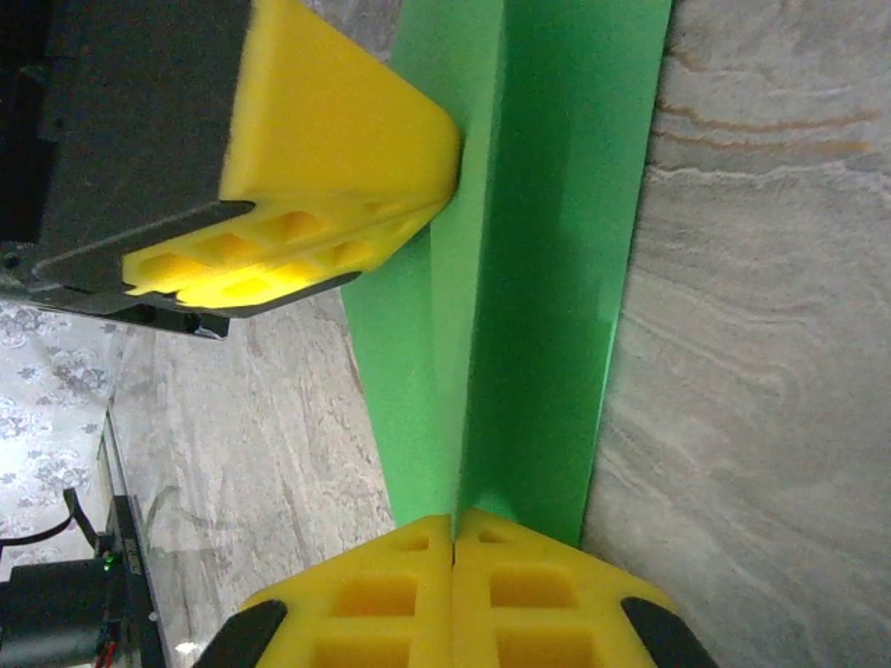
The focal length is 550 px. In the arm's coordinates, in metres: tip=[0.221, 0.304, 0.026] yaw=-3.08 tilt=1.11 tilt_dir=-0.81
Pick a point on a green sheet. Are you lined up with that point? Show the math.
Green sheet: pixel (483, 327)
Spot straight below the gripper: (508, 537)
Error right in the picture ≈ 0.008 m (measured in the arm's xy plane; from this camera angle, the point appears left of the landing spot)
Error up in the picture ≈ 0.037 m
Picture right, in the arm's axes = (cos(yaw), sin(yaw)) = (cos(-3.08), sin(-3.08)) = (-0.998, -0.062)
Picture up, in the arm's axes = (-sin(yaw), cos(yaw)) = (0.062, -0.998)
Move = error right × picture right + error up × picture up = 0.008 × (-0.998, -0.062) + 0.037 × (0.062, -0.998) = (-0.006, -0.037) m
Goal = tip + move = (0.221, 0.304) + (-0.006, -0.037) = (0.215, 0.267) m
Distance to move = √((-0.006)² + (-0.037)²) = 0.037 m
Lined up (within 0.02 m)? 0.037 ≥ 0.02, so no
